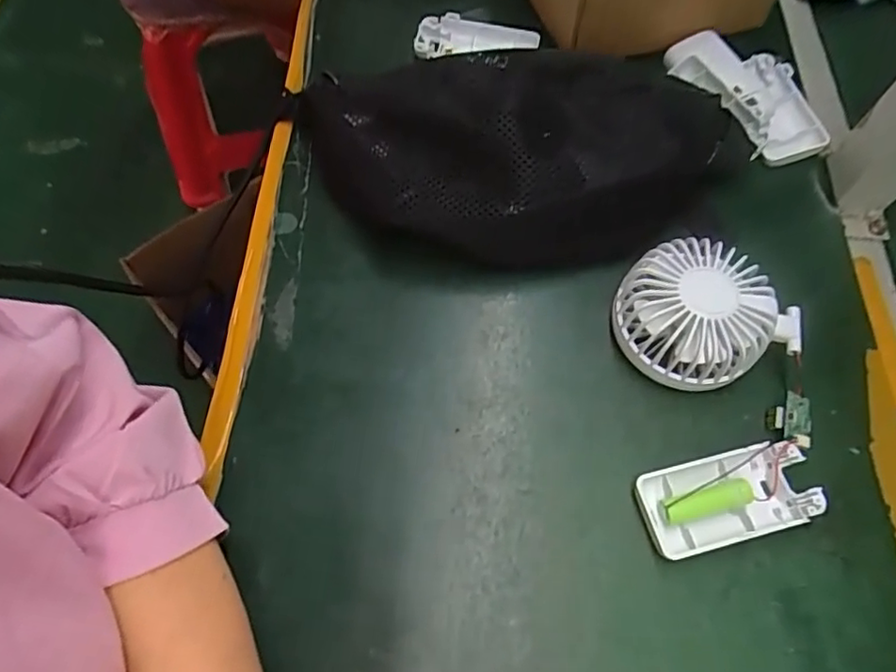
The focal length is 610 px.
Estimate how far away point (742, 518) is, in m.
0.324
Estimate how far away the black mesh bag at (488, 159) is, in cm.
39.1
